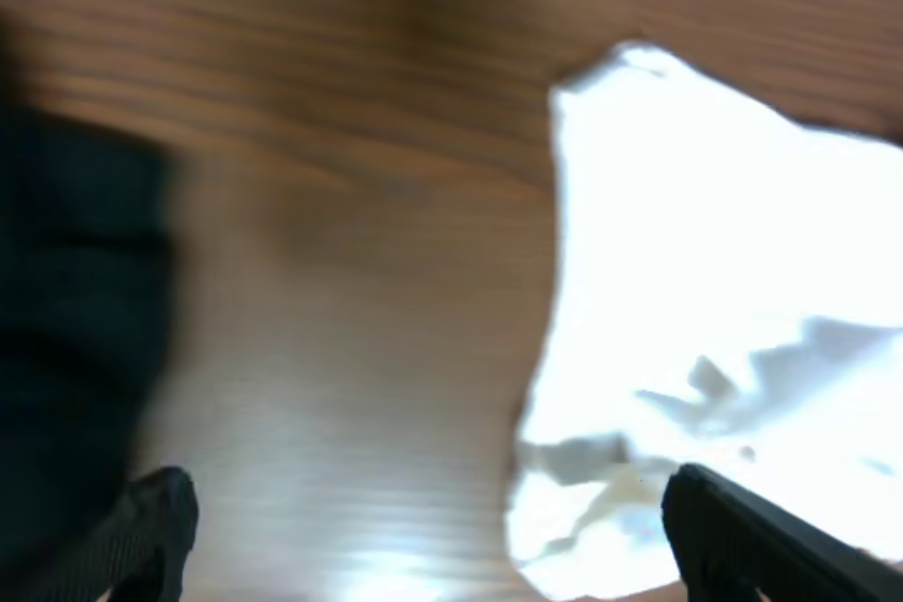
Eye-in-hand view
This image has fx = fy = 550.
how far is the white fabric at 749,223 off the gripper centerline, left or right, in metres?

Roughly 0.154m right.

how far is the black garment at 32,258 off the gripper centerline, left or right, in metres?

Roughly 0.138m left.

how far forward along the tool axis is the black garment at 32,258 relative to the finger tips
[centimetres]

I'd say 10.2cm.

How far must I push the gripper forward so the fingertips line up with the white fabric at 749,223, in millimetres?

About 180mm.

